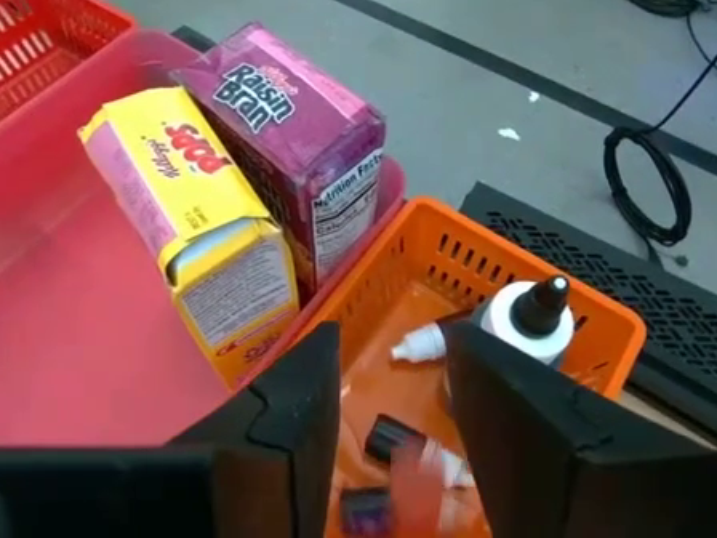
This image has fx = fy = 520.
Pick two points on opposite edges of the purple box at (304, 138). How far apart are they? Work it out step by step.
Real size ≈ 9.2 cm
Endpoints: (240, 31), (362, 235)
Size in pixels = √((362 - 240)² + (235 - 31)²) = 238 px
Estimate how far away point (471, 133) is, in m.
1.452
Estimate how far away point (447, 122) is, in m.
1.473
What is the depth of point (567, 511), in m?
0.060
